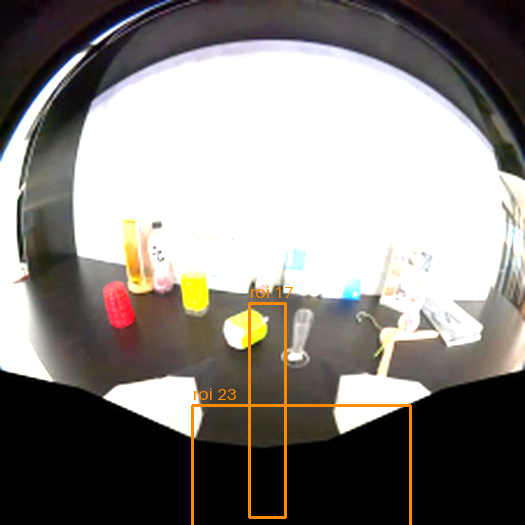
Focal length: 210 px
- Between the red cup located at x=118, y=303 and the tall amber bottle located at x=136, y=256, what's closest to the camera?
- the red cup
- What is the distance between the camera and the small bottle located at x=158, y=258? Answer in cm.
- about 50.7 cm
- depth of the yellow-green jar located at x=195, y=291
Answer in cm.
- about 44.5 cm
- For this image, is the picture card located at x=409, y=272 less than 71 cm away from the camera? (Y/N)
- Y
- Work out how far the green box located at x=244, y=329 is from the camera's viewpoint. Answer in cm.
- about 36.3 cm
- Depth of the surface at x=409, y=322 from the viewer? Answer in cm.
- about 40.9 cm
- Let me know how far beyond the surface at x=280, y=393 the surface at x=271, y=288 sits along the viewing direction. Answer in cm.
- about 31.9 cm
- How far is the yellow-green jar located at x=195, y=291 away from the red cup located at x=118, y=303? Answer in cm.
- about 18.7 cm
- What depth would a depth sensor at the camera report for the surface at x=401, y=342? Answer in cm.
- about 38.1 cm
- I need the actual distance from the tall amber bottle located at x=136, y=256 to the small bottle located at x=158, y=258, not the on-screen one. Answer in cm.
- about 7.8 cm
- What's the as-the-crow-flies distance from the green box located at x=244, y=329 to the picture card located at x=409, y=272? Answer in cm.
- about 50.6 cm
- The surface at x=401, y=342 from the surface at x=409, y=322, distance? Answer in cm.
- about 6.4 cm
